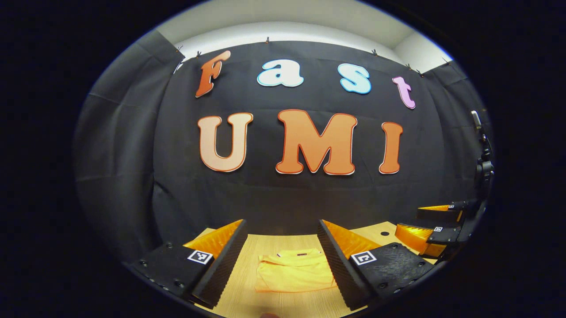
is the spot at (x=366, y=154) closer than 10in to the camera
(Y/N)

N

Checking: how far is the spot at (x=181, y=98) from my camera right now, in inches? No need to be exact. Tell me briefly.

Roughly 26in from the viewpoint.

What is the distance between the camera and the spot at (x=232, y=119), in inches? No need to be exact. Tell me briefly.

27in or so.

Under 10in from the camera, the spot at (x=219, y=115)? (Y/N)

N

